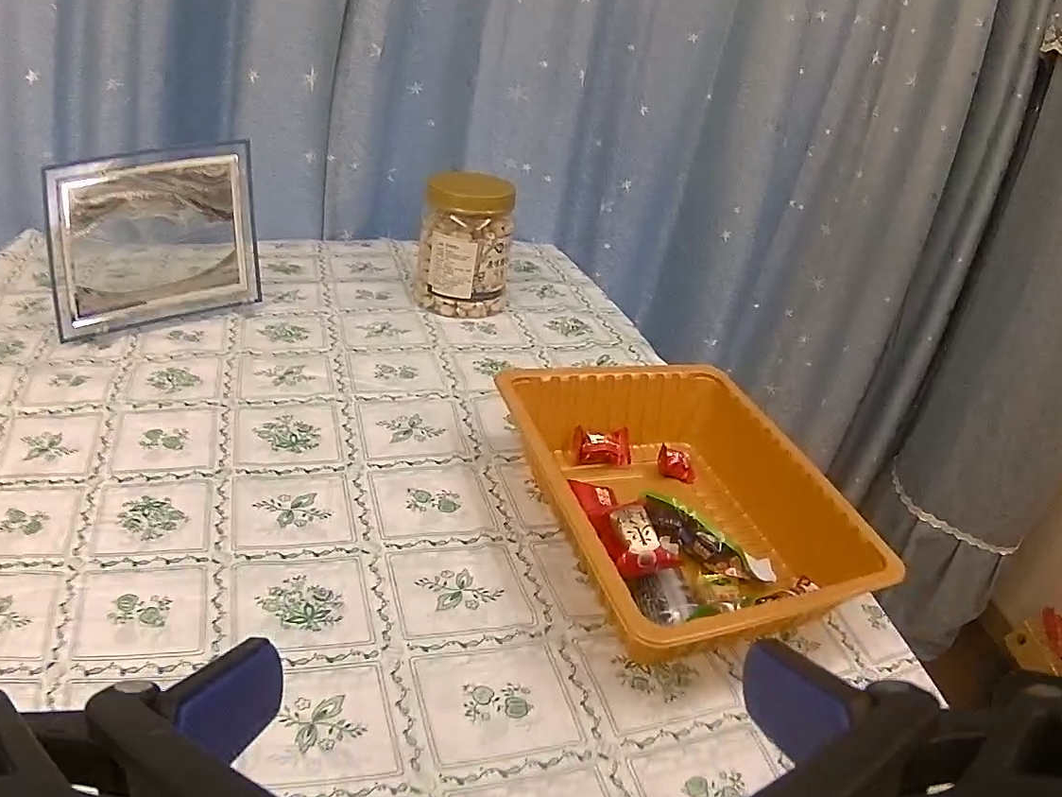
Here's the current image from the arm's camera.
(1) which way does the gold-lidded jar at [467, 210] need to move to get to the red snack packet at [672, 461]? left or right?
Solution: Right
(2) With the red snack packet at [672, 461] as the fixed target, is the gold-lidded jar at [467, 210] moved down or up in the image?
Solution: Down
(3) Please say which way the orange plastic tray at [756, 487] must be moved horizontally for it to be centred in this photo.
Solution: Left
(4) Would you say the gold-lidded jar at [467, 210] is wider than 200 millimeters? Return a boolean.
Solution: False
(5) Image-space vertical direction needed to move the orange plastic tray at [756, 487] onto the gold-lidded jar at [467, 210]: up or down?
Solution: Up
